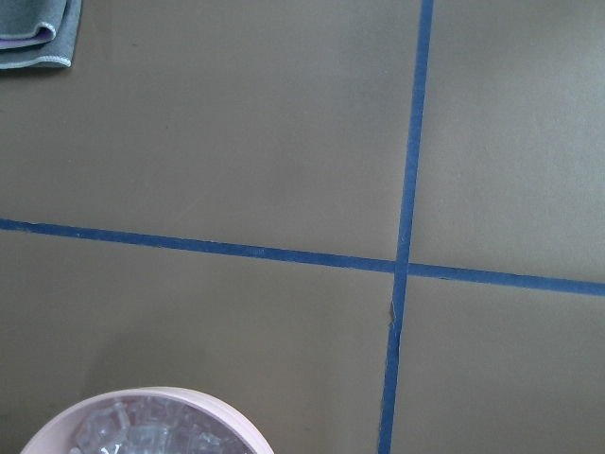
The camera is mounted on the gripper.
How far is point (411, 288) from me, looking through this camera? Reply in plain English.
Close to 0.359 m.

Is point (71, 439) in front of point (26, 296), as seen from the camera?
yes

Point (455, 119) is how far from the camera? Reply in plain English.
Point (455, 119) sits about 0.367 m away.

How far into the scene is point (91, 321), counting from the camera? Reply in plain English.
Its depth is about 0.389 m.

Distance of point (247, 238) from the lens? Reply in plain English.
It's 0.379 m away.

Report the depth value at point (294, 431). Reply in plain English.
0.359 m, roughly.

